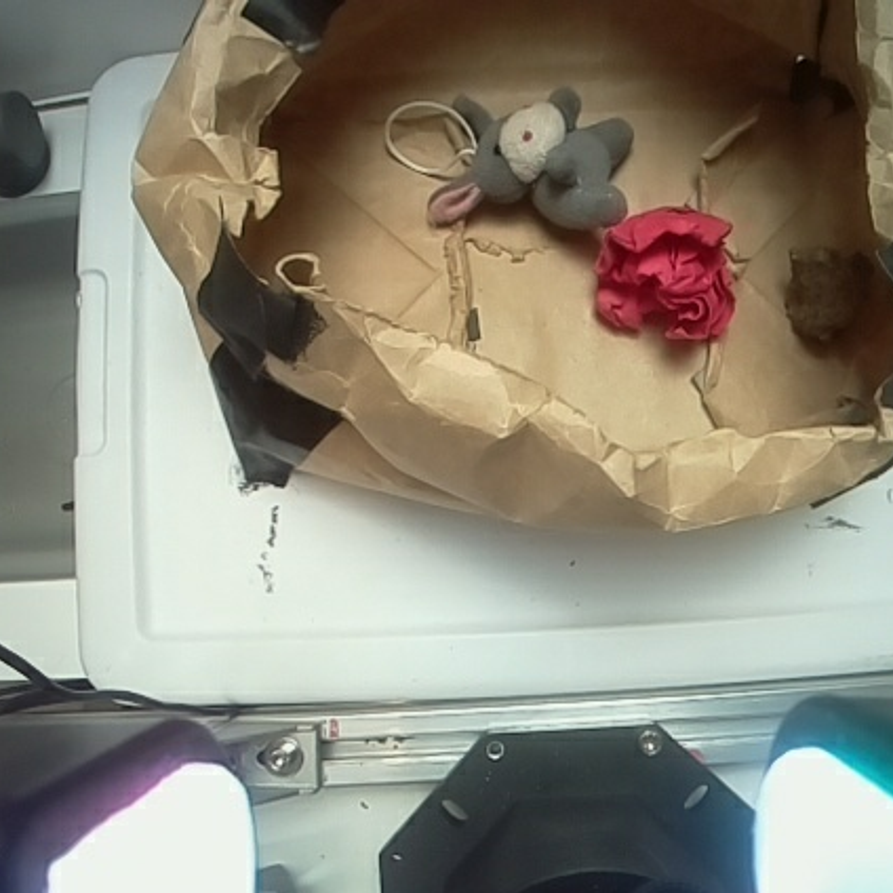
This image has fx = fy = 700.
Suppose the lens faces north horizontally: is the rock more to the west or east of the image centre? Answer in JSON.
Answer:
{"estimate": "east"}
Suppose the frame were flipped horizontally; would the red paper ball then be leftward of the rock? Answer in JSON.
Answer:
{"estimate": "no"}
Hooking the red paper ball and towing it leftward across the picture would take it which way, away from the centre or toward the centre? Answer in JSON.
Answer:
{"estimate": "toward the centre"}
